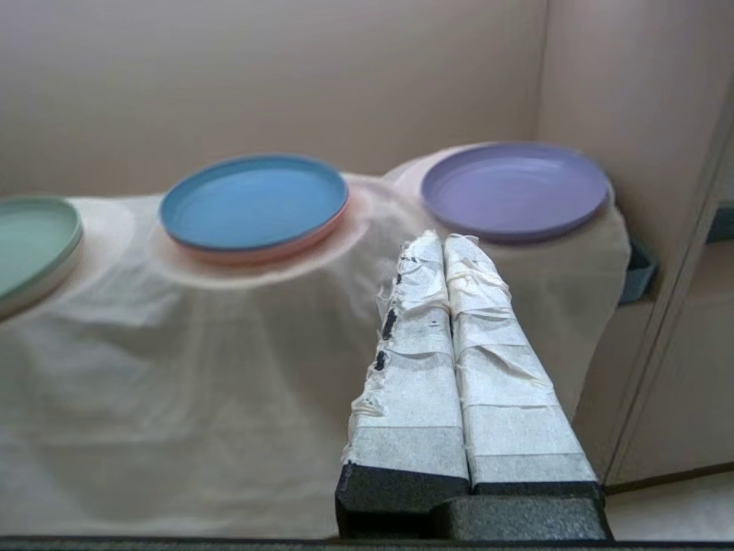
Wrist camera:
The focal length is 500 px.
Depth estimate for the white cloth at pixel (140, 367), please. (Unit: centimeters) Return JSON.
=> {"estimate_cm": 45.4}
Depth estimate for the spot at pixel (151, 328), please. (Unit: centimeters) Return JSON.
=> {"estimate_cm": 45.8}
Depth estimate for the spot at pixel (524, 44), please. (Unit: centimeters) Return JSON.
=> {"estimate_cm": 68.2}
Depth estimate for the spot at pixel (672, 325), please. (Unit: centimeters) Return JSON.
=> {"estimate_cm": 51.8}
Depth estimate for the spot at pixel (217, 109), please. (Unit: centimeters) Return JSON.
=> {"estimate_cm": 69.2}
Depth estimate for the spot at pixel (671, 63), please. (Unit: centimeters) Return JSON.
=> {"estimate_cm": 42.6}
